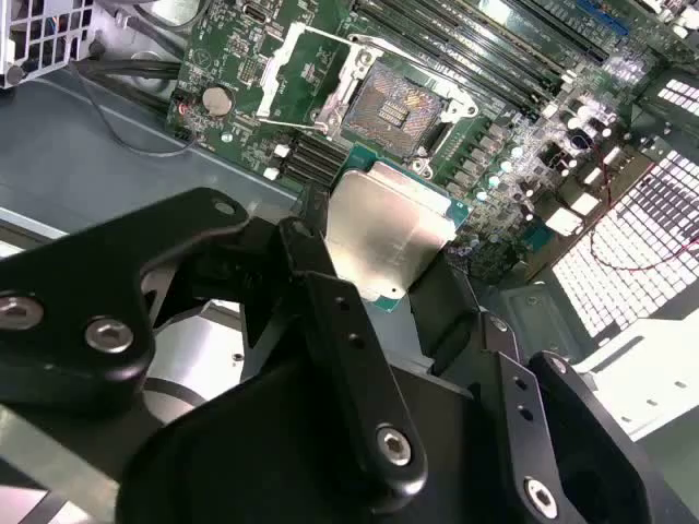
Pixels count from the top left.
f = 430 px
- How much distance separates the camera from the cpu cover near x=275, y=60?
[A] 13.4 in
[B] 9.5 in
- [B] 9.5 in
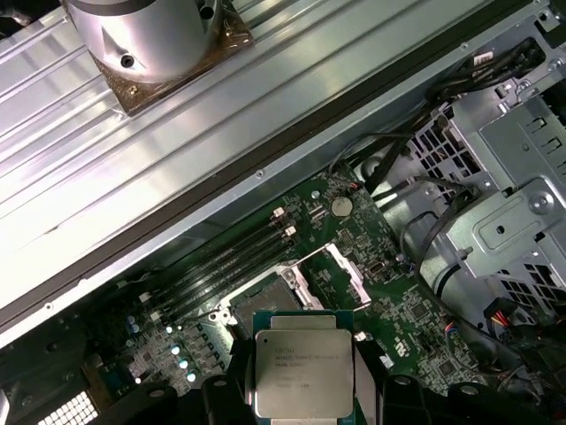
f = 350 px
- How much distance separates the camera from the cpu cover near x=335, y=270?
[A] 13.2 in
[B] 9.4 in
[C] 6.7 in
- [A] 13.2 in
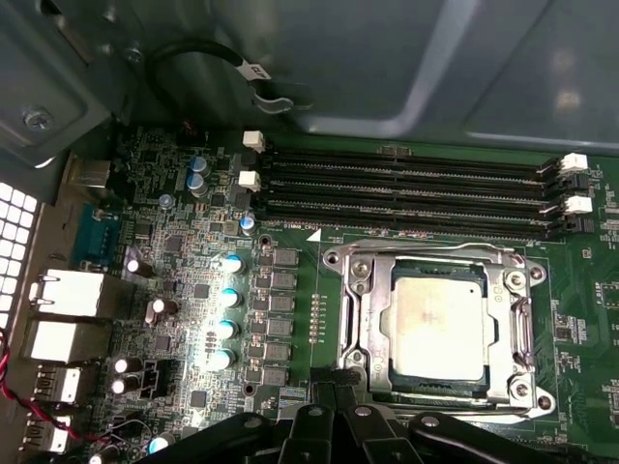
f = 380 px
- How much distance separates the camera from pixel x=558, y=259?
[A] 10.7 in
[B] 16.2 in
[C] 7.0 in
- [C] 7.0 in
